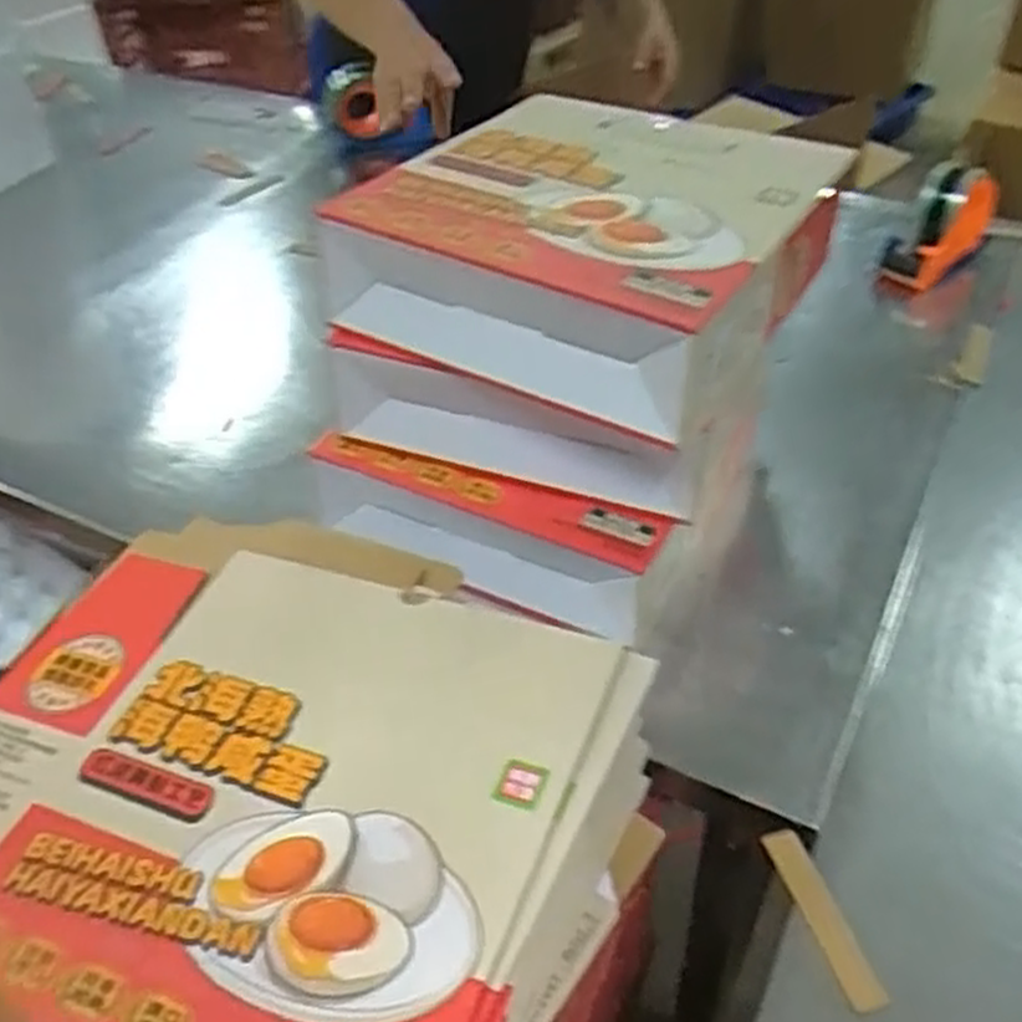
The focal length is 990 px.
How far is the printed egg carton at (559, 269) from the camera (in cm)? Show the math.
Endpoints: (318, 232), (827, 243)
Actual size ≈ 38.4 cm
Size in the image = √((827 - 318)² + (243 - 232)²) = 509 px
Distance from the camera = focal length × actual size / size in the image = 990 × 38.4 / 509 = 74.7 cm
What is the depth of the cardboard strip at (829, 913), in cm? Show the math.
Endpoints: (775, 831), (875, 1011)
Actual size ≈ 12.0 cm
Size in the image = √((875 - 775)² + (1011 - 831)²) = 206 px
Distance from the camera = focal length × actual size / size in the image = 990 × 12.0 / 206 = 57.7 cm
